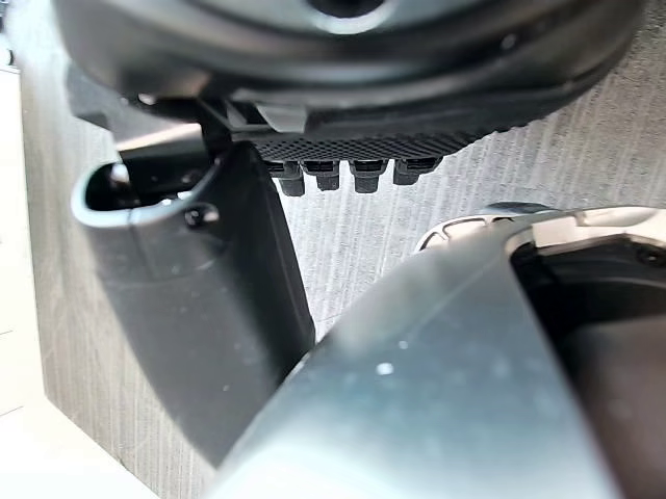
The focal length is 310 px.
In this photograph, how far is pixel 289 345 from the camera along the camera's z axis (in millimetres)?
67

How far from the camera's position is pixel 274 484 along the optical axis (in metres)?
0.05

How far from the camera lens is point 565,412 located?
4.6 centimetres

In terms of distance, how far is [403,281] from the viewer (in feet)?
0.29

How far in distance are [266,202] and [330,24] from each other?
0.110 ft

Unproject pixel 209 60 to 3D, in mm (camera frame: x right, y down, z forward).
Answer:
(-18, -27, 44)

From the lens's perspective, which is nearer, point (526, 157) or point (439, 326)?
point (439, 326)

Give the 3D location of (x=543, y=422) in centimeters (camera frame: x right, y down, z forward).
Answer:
(3.1, 2.5, 4.7)

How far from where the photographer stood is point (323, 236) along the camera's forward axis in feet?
2.62

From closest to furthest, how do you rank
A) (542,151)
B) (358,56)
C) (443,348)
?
(358,56), (443,348), (542,151)

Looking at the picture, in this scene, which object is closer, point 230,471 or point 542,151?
point 230,471

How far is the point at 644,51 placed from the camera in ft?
1.59

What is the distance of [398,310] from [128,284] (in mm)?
55

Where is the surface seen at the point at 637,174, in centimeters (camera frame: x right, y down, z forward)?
(50.3, -13.7, 51.6)

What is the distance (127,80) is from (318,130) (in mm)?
32

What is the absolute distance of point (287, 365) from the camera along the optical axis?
0.07 meters

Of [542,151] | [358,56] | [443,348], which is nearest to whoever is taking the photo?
[358,56]

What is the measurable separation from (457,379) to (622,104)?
2.279ft

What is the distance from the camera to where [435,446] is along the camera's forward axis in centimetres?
5.2

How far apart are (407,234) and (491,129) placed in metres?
0.65

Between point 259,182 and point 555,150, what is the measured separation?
0.67 metres

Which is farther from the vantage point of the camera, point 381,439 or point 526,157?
point 526,157

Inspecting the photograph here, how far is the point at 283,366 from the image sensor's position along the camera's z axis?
66 mm
